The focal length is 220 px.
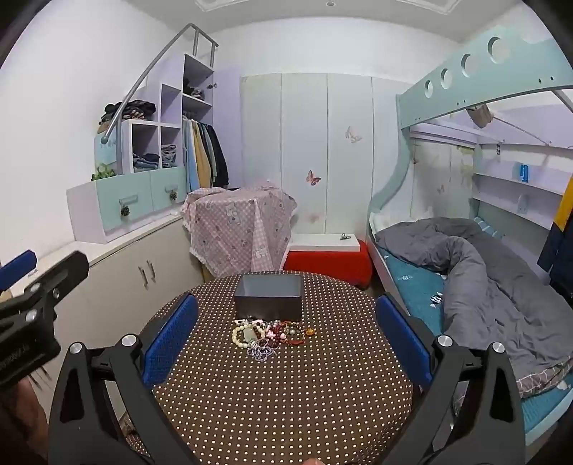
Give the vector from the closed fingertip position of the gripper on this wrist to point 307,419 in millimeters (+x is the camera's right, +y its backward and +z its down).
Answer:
(30, -99, 227)

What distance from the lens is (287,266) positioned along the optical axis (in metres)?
1.715

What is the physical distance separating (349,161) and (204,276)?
145.1 centimetres

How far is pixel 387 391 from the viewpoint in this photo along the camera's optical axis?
9.99 inches

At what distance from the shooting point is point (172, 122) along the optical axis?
48.81 inches

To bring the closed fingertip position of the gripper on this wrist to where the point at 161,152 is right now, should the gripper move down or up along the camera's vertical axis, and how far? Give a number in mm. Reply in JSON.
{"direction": "up", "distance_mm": 521}

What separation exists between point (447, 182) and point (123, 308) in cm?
249.4

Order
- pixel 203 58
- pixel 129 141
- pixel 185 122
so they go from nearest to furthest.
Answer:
pixel 129 141 → pixel 185 122 → pixel 203 58

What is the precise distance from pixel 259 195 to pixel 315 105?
3.189 feet

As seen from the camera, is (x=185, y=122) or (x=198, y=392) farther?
(x=185, y=122)

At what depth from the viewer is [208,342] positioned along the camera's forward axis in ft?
1.260

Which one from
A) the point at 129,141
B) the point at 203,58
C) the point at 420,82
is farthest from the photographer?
the point at 203,58

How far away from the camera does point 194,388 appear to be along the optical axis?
10.65 inches

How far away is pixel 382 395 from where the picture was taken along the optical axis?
24.6 centimetres

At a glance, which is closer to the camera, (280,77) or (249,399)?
(249,399)

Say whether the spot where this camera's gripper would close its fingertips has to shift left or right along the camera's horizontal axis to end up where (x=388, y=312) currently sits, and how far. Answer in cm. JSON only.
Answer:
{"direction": "right", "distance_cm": 4.9}

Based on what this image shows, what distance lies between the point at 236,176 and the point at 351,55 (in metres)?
1.533

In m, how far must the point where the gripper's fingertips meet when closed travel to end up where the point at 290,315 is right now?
0.343

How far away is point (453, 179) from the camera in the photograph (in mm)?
1580

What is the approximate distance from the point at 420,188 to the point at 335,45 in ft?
4.933

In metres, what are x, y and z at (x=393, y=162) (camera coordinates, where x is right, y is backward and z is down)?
(0.922, -1.668, -0.604)

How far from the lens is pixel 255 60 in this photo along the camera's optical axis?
153.9 centimetres

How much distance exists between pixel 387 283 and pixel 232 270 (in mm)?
956

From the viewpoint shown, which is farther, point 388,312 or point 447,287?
point 447,287

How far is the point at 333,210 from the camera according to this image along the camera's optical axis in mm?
1885

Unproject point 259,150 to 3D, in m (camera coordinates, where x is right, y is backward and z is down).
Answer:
(-0.222, -1.805, -0.708)

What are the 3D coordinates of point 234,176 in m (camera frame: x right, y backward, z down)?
(-0.434, -1.813, -0.486)
